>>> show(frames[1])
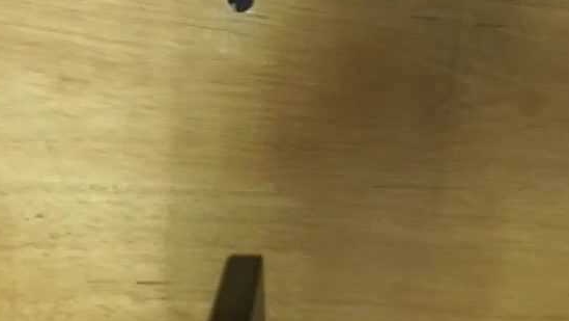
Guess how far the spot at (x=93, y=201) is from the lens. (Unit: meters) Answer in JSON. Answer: {"answer_m": 0.287}
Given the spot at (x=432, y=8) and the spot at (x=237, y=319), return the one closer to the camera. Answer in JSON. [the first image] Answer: {"answer": "spot at (x=237, y=319)"}
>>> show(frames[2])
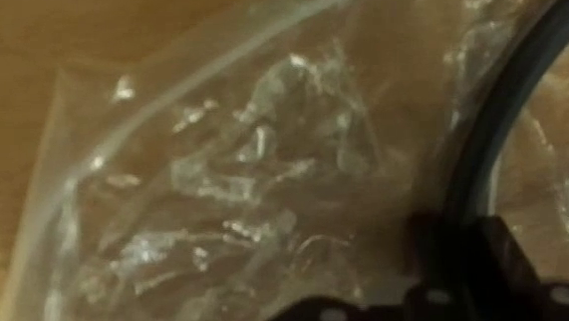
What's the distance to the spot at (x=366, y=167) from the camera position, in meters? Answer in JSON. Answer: {"answer_m": 0.157}
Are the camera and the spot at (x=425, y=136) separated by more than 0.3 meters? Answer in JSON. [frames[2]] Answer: {"answer": false}
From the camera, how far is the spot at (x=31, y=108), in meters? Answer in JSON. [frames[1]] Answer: {"answer_m": 0.281}
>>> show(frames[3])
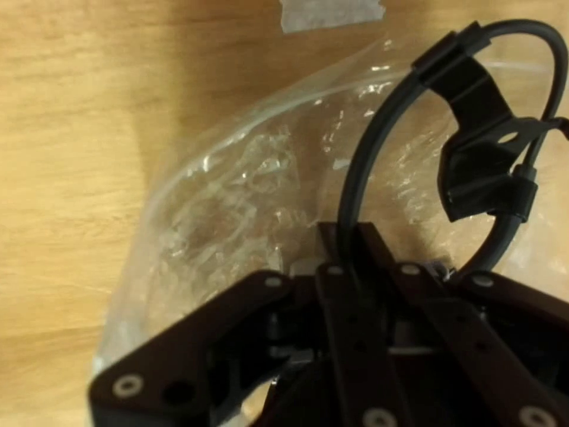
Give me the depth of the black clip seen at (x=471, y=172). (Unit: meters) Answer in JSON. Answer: {"answer_m": 0.156}
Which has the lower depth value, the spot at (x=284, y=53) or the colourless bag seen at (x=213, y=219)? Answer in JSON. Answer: {"answer": "spot at (x=284, y=53)"}
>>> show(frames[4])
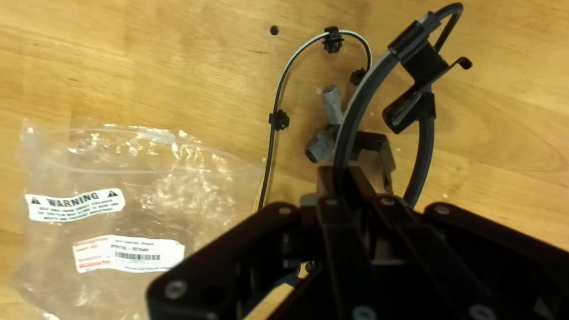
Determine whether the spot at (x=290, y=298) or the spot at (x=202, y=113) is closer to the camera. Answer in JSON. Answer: {"answer": "spot at (x=290, y=298)"}
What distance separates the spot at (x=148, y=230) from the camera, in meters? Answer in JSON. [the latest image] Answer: {"answer_m": 0.378}
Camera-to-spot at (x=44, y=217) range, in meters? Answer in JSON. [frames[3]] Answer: {"answer_m": 0.214}
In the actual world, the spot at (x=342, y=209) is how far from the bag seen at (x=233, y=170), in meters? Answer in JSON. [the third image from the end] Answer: {"answer_m": 0.026}
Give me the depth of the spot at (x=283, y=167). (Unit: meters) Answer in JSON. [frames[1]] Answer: {"answer_m": 0.286}
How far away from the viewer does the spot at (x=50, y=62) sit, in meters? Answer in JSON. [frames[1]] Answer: {"answer_m": 0.279}
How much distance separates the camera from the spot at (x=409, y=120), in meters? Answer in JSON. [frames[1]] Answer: {"answer_m": 0.284}
